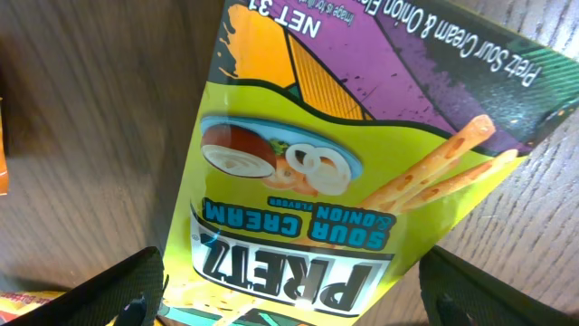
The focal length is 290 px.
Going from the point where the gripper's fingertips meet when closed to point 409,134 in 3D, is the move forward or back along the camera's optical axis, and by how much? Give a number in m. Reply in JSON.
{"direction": "back", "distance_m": 0.018}

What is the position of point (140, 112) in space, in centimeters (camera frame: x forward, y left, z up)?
(10.9, 5.5, 1.8)

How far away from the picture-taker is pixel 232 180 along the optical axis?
0.289 ft

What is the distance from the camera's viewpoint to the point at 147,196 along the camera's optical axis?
132mm

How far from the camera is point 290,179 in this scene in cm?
8.5

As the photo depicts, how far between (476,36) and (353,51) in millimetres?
30

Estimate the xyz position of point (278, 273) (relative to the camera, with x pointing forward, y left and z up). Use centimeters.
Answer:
(10.2, 0.3, -3.9)

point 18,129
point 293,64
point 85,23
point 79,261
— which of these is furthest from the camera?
point 79,261

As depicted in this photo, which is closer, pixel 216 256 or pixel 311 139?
pixel 311 139

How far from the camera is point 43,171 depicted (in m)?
0.13

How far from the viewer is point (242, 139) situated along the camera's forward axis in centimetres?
8.2

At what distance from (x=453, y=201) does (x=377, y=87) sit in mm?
40

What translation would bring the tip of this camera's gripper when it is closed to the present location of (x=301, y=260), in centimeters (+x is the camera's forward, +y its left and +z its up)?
(0.2, -0.5, 0.2)

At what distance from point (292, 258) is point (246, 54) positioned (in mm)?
65

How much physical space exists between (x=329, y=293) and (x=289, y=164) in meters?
0.05

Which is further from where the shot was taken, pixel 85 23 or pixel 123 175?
pixel 123 175

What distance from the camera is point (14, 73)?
4.27 inches

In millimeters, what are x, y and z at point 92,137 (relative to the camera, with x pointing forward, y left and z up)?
(119, 79, 10)

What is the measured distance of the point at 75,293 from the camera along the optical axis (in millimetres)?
63

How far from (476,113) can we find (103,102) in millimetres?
123

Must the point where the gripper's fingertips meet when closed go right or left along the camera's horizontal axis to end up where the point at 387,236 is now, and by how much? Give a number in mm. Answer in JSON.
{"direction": "right", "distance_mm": 31}

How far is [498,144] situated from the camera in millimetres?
77

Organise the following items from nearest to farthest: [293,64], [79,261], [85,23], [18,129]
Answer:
[293,64] < [85,23] < [18,129] < [79,261]

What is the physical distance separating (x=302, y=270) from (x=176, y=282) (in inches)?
2.09

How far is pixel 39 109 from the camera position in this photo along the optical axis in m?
0.12

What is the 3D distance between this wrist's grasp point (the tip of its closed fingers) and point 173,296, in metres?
0.06
